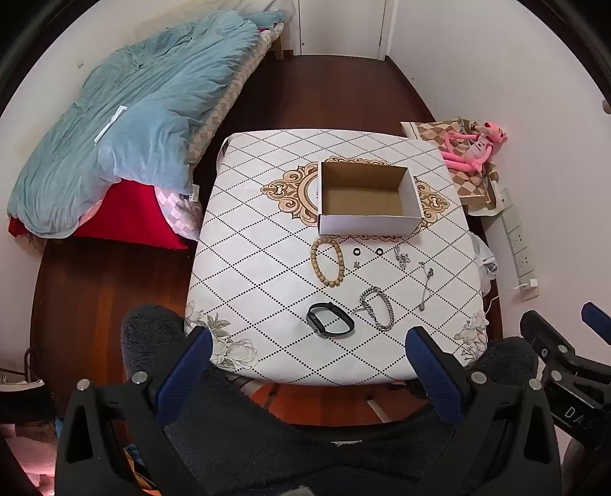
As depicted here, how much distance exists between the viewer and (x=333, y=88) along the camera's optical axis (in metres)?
1.408

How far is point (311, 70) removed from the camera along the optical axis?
1558mm

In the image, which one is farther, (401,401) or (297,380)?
(401,401)

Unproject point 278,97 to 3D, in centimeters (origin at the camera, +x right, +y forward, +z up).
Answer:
(-20.5, 135.8, 113.9)

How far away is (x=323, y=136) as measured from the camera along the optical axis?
538 millimetres

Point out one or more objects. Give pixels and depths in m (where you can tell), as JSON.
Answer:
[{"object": "black band", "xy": [330, 319]}, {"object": "silver chain bracelet", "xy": [378, 308]}, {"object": "open box", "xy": [365, 198], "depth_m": 0.458}, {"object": "bead bracelet", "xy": [327, 261]}]

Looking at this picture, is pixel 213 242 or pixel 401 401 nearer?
pixel 213 242

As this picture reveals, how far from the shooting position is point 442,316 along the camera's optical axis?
14.50 inches

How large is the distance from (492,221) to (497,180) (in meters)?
0.184

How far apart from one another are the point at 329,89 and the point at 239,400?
6.106 feet

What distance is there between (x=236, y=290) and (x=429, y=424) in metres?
0.391

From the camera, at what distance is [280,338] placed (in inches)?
14.30

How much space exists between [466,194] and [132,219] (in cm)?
119.5

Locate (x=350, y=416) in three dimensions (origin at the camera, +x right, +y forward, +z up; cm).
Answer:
(14.8, 67.3, -54.4)

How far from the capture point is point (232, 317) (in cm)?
37.7

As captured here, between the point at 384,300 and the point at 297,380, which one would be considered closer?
the point at 297,380

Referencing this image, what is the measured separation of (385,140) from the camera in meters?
0.534

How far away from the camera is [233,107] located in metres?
1.325
